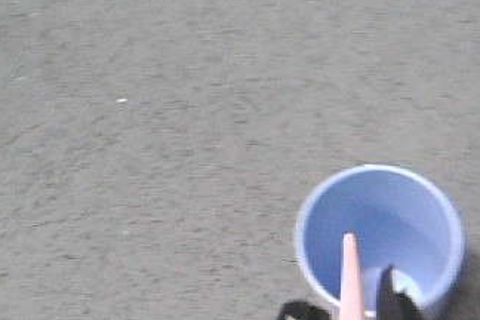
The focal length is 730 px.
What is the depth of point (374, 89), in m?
0.522
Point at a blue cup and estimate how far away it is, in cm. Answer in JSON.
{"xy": [402, 217], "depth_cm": 39.4}
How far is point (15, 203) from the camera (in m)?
0.495
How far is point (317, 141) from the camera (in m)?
0.503
